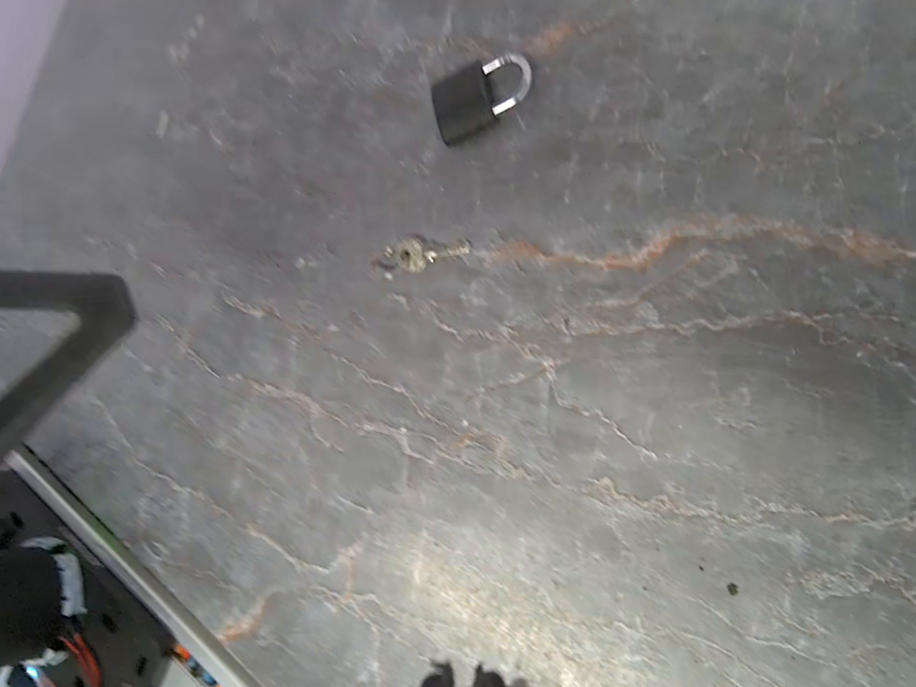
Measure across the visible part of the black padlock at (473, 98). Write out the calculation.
Real size ≈ 5.1 cm
Edges: (437, 118), (530, 68)
Size in the image = √((530 − 437)² + (118 − 68)²) = 106 px
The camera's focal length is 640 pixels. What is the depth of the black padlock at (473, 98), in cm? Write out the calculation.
Distance = focal length × real size ÷ size in the image = 640 × 5.1 ÷ 106 = 30.8 cm
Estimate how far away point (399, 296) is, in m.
0.33
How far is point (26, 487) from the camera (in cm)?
43.3
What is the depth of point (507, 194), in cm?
31.0
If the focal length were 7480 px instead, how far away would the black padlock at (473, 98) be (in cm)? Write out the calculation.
Distance = focal length × real size ÷ size in the image = 7480 × 5.1 ÷ 106 = 359.9 cm
